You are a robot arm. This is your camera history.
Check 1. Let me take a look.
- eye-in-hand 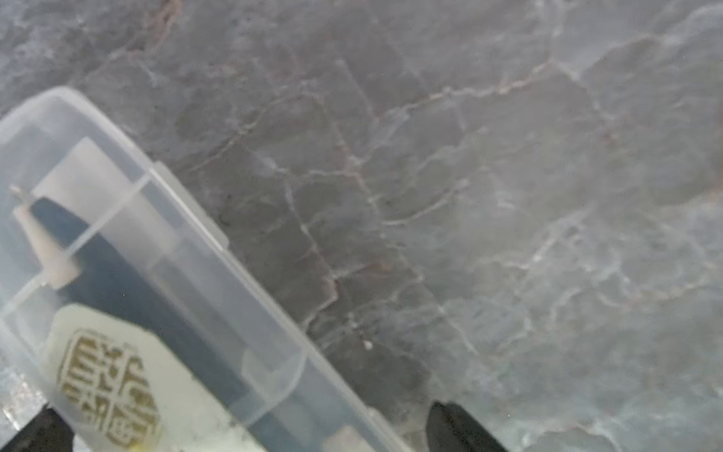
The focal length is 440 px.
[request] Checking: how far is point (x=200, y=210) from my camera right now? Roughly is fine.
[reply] 9 centimetres
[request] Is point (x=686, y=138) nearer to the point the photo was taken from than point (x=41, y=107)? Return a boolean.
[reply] false
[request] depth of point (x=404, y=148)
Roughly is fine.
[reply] 9 centimetres
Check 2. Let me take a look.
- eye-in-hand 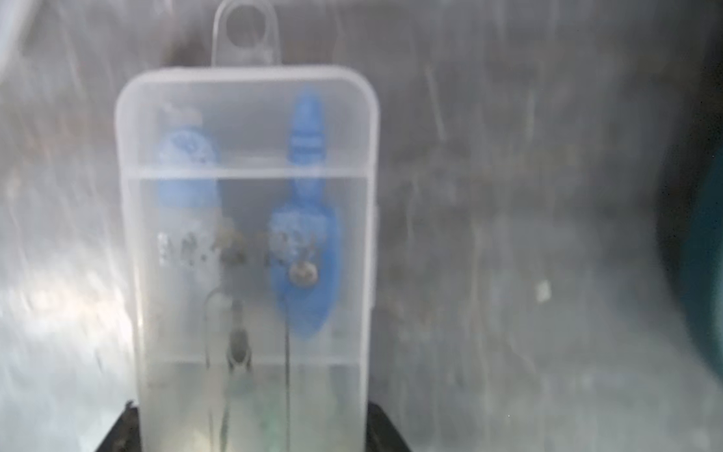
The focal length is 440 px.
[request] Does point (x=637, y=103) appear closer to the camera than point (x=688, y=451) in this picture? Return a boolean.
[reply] true
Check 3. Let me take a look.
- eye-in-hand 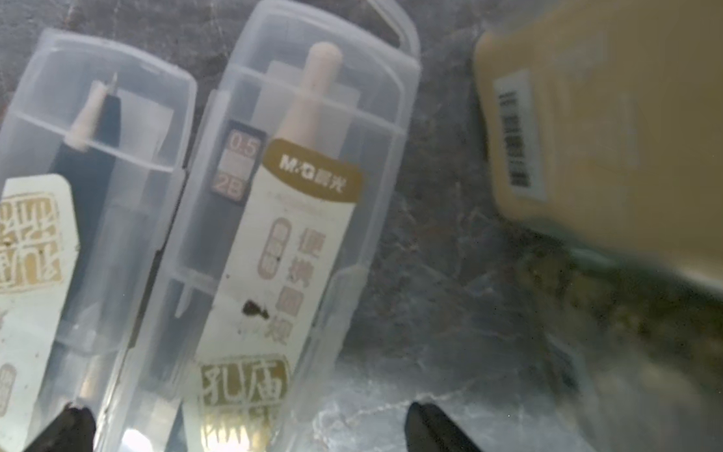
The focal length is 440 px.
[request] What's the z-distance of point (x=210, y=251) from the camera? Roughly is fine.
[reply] 10 centimetres
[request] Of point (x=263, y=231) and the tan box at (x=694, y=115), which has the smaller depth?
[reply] the tan box at (x=694, y=115)
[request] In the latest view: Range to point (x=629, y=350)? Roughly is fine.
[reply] 8 centimetres
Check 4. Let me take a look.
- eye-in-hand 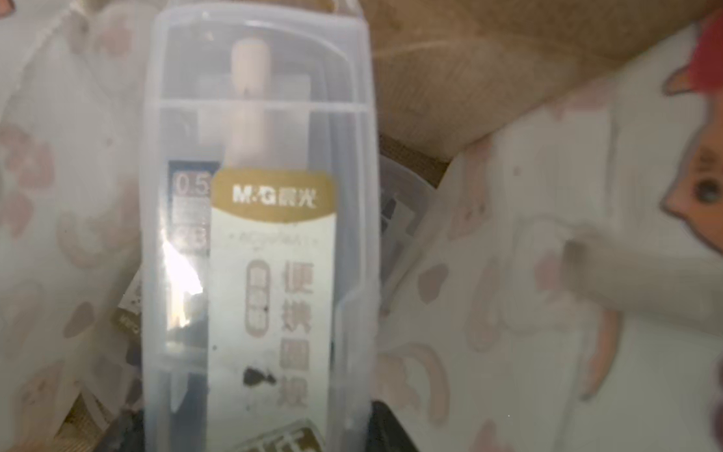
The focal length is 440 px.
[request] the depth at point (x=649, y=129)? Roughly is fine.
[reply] 10 centimetres
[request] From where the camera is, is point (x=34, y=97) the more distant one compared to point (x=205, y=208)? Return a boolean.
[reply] true
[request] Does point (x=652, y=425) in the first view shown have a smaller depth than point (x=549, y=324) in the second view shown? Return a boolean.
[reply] false
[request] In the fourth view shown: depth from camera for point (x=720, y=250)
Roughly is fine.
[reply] 9 centimetres
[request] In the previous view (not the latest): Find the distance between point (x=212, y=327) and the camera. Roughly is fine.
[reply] 10 centimetres
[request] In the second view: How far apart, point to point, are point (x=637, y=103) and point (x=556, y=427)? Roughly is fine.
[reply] 6 centimetres
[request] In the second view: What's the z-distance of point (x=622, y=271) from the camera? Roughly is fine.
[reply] 10 centimetres
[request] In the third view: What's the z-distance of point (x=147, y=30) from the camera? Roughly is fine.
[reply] 10 centimetres
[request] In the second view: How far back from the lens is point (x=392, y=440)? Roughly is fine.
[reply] 9 centimetres
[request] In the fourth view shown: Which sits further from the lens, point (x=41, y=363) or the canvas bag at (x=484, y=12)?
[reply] point (x=41, y=363)
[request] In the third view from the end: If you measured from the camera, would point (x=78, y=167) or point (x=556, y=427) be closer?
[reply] point (x=78, y=167)
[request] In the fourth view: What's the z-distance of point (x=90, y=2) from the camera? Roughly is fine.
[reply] 10 centimetres
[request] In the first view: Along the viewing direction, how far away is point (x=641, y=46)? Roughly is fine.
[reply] 9 centimetres
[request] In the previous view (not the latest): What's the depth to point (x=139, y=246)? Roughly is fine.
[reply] 10 centimetres
